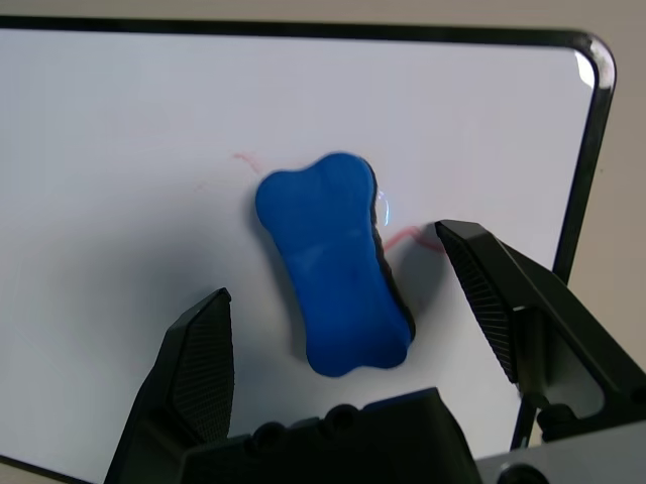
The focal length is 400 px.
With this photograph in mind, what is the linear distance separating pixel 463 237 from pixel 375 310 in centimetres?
4.7

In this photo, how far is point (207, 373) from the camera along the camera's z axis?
0.104 metres

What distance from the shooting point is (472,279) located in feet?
0.351

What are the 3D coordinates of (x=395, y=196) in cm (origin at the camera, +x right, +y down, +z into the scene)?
(3.1, -1.8, 15.8)

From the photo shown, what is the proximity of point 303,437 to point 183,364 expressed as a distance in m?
0.042

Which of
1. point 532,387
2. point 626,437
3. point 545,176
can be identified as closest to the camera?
point 626,437

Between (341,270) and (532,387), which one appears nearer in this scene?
(532,387)

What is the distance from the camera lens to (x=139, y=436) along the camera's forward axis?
0.078m

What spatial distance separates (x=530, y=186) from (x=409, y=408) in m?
0.113

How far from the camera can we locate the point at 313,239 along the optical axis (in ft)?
0.476

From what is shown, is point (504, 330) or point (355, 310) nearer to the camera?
point (504, 330)

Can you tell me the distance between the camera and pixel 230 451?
0.066 m

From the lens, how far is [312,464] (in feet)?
0.199

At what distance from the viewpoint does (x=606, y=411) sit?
62 mm

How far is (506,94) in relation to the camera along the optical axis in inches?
5.59

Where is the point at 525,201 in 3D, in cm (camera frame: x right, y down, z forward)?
(7.7, -1.5, 14.7)

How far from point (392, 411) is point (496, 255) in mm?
53
